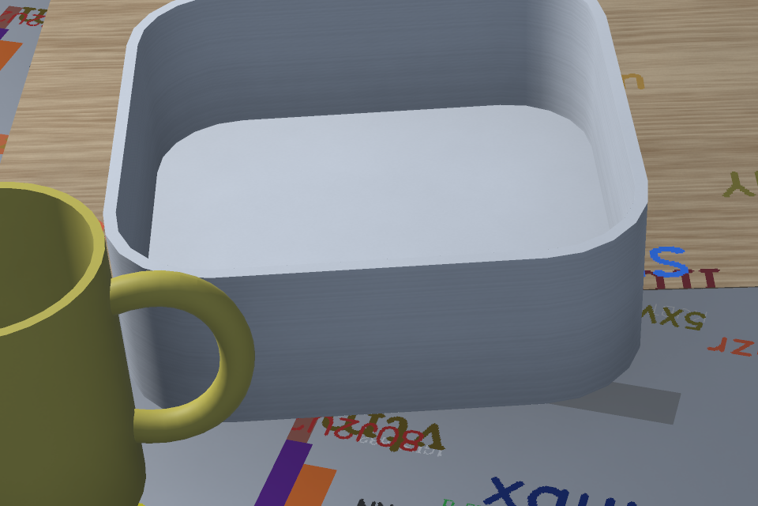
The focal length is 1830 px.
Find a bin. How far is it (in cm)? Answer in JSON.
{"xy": [376, 179], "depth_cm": 65.2}
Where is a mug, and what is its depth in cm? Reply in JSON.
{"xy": [82, 360], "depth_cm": 48.7}
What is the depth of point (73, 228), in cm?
51.4
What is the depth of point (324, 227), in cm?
63.1
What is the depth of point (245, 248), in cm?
62.4
